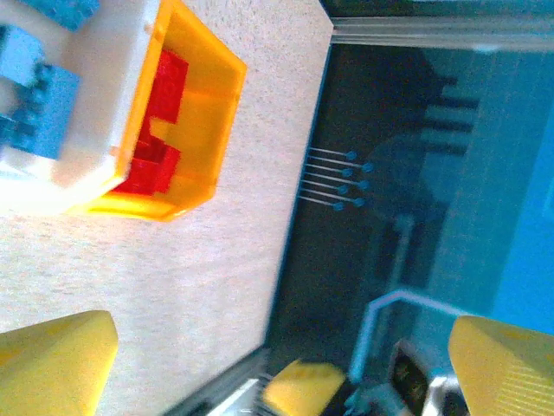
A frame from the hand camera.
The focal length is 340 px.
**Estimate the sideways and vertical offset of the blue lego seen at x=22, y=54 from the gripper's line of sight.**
16.6cm to the left, 6.3cm up.

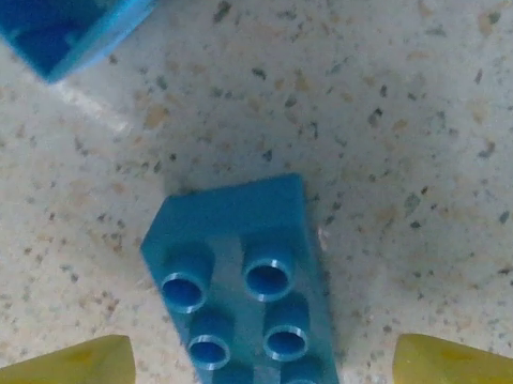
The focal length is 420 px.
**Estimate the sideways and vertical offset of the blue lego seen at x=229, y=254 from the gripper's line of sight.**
0.6cm to the left, 2.9cm up.

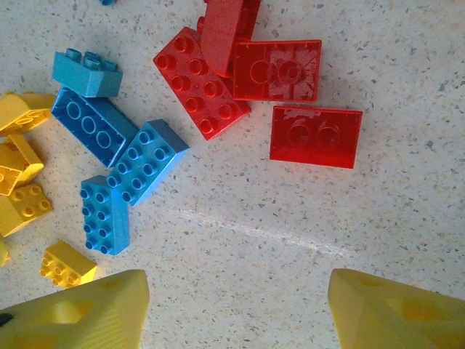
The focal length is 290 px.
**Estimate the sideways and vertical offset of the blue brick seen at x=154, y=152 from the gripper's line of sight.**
5.6cm to the left, 0.1cm up.

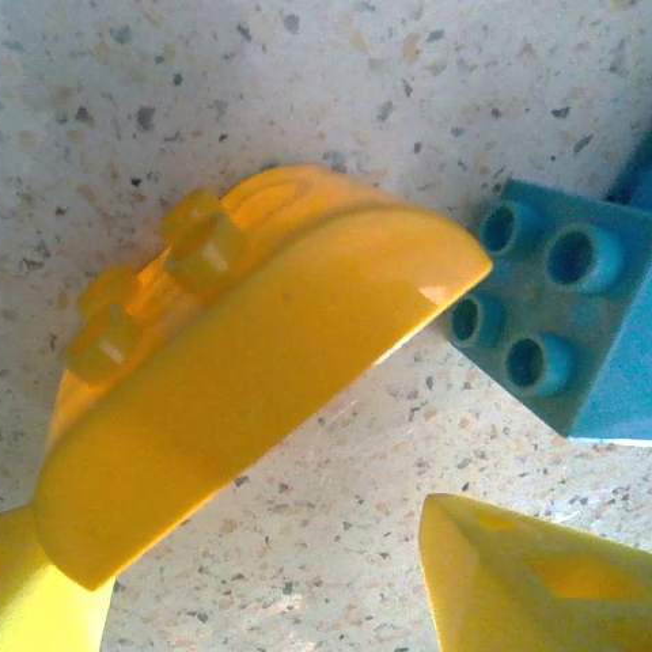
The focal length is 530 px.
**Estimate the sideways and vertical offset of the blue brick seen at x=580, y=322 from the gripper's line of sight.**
4.4cm to the right, 3.9cm up.

